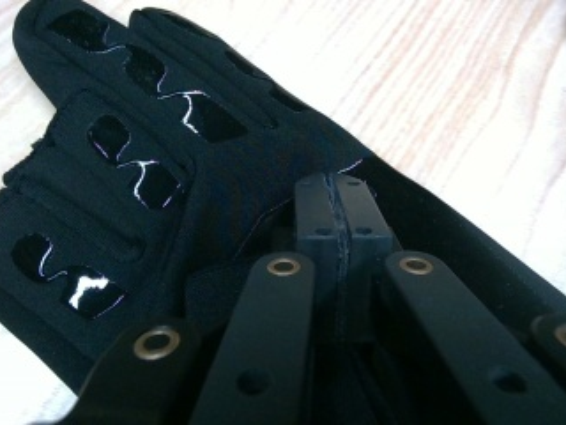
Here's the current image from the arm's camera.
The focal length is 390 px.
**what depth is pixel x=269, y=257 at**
78 mm

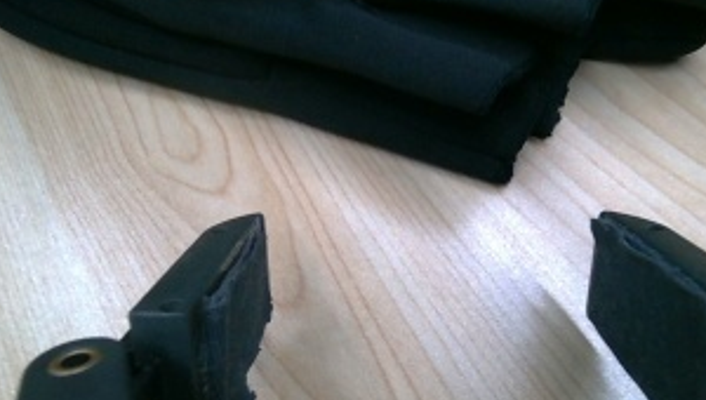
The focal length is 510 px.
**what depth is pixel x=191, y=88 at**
146 mm

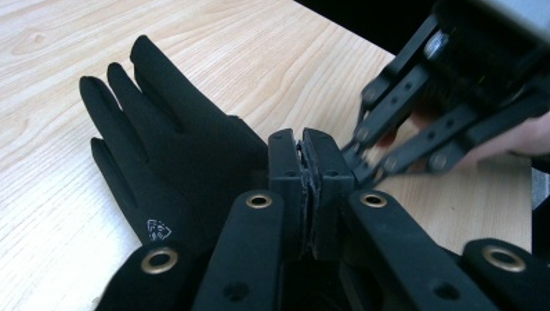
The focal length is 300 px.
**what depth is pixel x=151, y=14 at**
297 mm

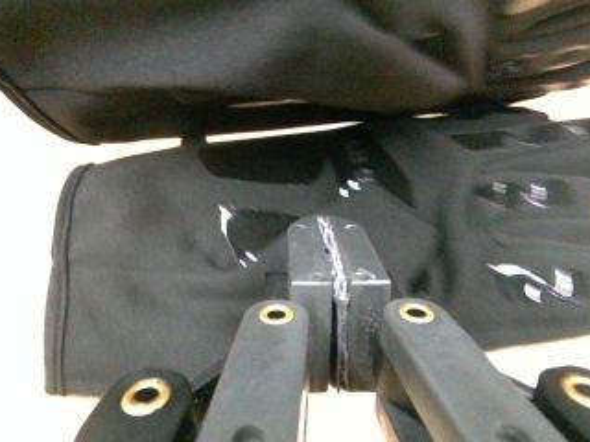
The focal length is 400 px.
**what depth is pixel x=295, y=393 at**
53 mm

